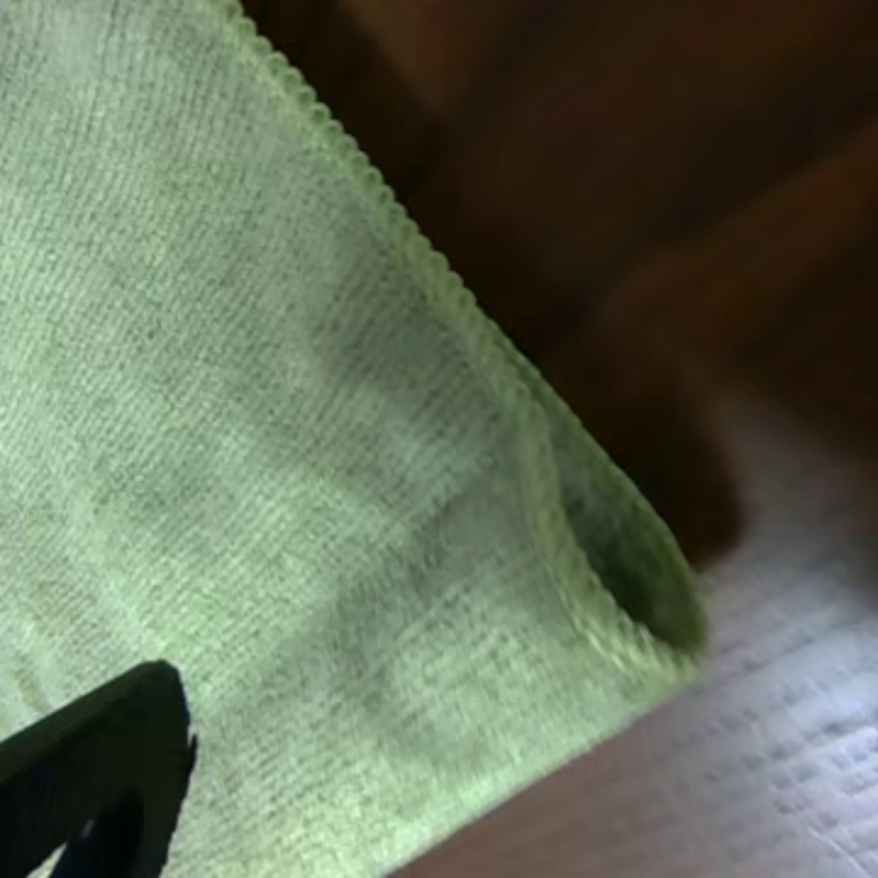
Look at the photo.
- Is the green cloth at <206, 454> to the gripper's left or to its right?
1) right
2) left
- 2)
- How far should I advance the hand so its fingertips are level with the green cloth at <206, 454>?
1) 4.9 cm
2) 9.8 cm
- 1)
